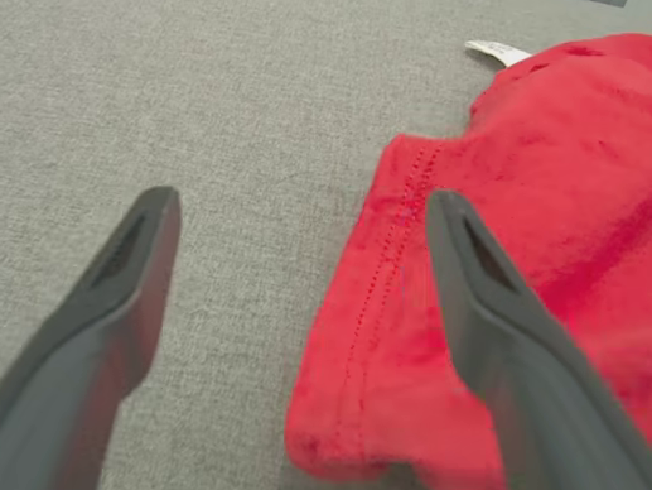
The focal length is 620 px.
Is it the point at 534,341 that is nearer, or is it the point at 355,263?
the point at 534,341

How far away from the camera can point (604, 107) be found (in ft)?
0.78

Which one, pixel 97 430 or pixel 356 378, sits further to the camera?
pixel 356 378

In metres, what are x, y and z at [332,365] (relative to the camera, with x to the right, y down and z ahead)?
(0.002, 0.031, 0.167)

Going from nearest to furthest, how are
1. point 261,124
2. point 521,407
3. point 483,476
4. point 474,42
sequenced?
1. point 521,407
2. point 483,476
3. point 261,124
4. point 474,42

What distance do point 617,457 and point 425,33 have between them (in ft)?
0.99

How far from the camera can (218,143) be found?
0.24m

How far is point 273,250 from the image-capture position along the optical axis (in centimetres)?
21.3

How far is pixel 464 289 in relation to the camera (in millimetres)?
87

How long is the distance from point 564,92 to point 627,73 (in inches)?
1.60

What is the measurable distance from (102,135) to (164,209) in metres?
0.16

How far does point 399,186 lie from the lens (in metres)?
0.20

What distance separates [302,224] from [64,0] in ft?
0.66

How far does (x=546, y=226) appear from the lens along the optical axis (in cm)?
20.4

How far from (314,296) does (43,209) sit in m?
0.10

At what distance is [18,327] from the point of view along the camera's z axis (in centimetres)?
18.2

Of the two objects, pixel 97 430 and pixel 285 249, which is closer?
pixel 97 430

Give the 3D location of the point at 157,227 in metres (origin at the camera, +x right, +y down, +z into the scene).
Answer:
(-0.026, -0.003, 0.093)

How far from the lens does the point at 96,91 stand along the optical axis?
0.26 metres

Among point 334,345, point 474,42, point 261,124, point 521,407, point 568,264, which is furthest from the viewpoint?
point 474,42

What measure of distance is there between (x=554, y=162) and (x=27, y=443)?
19.6cm

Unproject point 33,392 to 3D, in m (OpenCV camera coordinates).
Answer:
(-0.033, 0.017, 0.069)

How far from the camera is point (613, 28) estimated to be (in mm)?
386
